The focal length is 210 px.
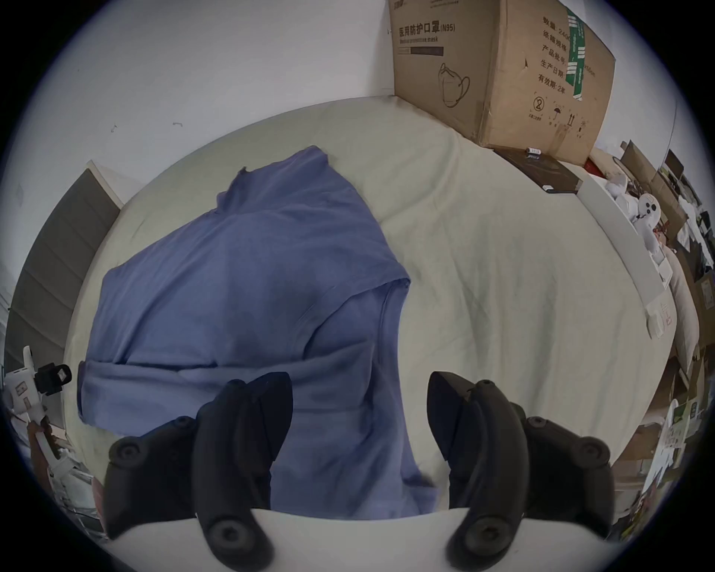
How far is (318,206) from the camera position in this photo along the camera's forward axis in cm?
24.9

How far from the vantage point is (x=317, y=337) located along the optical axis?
0.567 ft

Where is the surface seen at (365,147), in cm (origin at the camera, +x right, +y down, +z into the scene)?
(1.5, -26.1, 34.2)

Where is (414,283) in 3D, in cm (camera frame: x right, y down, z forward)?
(5.3, -0.2, 19.1)

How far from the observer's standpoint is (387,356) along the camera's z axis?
16.0 cm

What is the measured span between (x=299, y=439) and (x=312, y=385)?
47mm

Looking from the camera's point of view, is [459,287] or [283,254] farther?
[283,254]

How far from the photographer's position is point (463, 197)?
0.810 feet

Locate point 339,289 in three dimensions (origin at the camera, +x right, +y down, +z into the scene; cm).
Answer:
(-1.7, 0.3, 19.0)

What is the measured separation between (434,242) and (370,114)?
0.508 metres

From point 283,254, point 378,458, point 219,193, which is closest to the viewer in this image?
point 378,458

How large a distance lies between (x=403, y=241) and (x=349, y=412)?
17.0 centimetres

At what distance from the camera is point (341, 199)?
0.254m

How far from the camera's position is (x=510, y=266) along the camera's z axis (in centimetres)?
18.9

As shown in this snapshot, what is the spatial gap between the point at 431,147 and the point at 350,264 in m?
0.311

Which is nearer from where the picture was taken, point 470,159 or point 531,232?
point 531,232

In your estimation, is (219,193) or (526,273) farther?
(219,193)

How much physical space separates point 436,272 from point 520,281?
96 millimetres

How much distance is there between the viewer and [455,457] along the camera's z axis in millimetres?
63

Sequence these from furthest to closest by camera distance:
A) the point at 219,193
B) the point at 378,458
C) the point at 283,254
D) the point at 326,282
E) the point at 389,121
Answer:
1. the point at 389,121
2. the point at 219,193
3. the point at 283,254
4. the point at 326,282
5. the point at 378,458

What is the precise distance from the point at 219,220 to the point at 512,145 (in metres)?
0.626

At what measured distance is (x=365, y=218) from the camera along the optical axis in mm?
230

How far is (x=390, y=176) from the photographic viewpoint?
28.0cm
